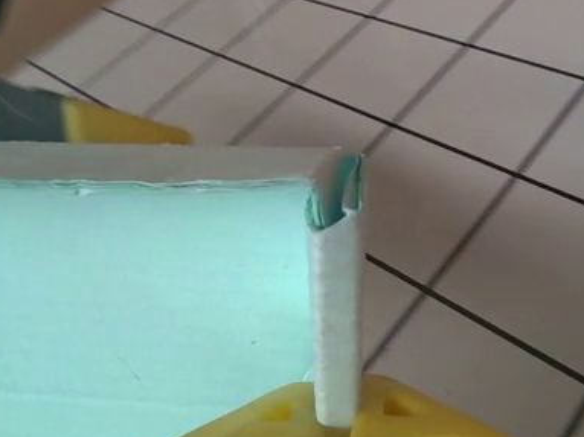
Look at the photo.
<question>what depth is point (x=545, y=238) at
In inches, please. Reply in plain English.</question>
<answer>Estimated at 13.5 in.</answer>
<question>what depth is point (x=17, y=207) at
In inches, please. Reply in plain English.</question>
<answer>Estimated at 4.1 in.</answer>
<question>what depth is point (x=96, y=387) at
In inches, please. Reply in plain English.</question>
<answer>Estimated at 4.6 in.</answer>
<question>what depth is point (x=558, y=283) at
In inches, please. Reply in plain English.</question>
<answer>Estimated at 12.7 in.</answer>
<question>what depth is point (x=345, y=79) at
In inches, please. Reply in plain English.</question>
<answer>Estimated at 18.9 in.</answer>
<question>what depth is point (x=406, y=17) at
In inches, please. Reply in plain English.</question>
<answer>Estimated at 20.0 in.</answer>
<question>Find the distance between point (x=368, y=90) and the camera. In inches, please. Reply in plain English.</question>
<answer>18.3 in from the camera.</answer>
